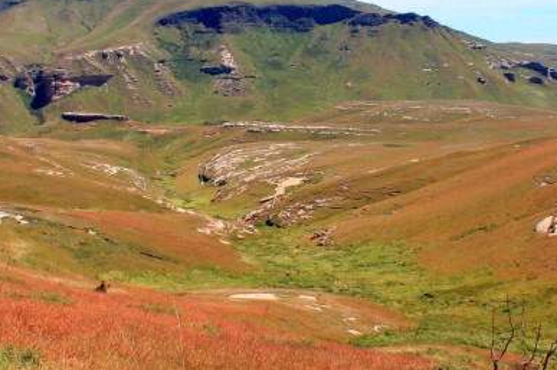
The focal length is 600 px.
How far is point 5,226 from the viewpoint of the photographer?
4292 cm

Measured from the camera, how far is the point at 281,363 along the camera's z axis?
46.1 feet

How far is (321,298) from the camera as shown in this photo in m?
39.6

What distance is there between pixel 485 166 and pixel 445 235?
25.3 metres

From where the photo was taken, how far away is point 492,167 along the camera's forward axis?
77.0 meters

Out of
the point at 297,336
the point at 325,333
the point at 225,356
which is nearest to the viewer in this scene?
the point at 225,356

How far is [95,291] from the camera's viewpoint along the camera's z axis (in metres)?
26.4

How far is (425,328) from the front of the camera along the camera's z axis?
119 ft

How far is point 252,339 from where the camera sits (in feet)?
62.3

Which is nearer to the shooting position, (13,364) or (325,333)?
(13,364)

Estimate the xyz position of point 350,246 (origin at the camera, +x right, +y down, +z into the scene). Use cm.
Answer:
(773, 679, 6680)

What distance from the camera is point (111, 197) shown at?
248 ft

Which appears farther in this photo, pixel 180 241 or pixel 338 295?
pixel 180 241

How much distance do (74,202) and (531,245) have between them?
47681 millimetres

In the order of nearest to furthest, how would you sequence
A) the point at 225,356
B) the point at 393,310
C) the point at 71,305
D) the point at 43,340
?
1. the point at 43,340
2. the point at 225,356
3. the point at 71,305
4. the point at 393,310

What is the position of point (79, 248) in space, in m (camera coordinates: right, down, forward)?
(-15.57, 4.94, 45.65)

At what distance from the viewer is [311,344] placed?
21.5 m

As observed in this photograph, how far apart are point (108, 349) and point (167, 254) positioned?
42030mm

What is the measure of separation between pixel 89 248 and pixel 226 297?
611 inches

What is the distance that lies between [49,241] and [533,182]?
4758cm

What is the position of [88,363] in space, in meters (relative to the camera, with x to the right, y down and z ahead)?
(-2.70, 2.52, 8.33)

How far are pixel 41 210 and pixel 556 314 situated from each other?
131ft

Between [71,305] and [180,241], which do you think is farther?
[180,241]
